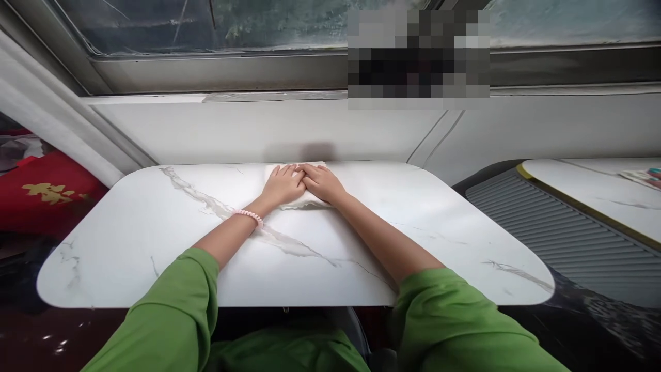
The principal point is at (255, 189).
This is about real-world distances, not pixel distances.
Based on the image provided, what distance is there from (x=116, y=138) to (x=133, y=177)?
133 mm

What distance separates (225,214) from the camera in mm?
346

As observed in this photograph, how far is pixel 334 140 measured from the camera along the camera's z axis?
45.9cm

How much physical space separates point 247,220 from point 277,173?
17.7 cm

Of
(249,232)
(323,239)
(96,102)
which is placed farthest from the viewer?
(96,102)

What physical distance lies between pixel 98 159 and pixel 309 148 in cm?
52.7

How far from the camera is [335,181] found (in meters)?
0.349

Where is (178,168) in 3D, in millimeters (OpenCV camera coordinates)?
(-218, -81, 469)

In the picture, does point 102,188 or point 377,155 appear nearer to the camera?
point 102,188

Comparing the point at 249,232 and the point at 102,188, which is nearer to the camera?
the point at 249,232

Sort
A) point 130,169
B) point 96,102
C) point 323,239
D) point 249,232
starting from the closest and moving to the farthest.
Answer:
1. point 249,232
2. point 323,239
3. point 96,102
4. point 130,169

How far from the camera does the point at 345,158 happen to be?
0.485m

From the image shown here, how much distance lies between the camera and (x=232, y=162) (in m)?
0.477

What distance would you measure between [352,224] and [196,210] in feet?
0.996

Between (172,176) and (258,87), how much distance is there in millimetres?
370

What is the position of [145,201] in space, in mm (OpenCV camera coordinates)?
(-252, 34, 381)

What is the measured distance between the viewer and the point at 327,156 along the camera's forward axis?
0.477 metres

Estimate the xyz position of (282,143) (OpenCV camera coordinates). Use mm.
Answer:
(74, -167, 447)

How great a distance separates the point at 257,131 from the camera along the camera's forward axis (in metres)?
0.421

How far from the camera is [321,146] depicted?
18.18 inches

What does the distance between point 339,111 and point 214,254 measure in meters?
0.522

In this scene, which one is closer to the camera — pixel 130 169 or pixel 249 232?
pixel 249 232

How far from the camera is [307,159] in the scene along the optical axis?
0.479 m
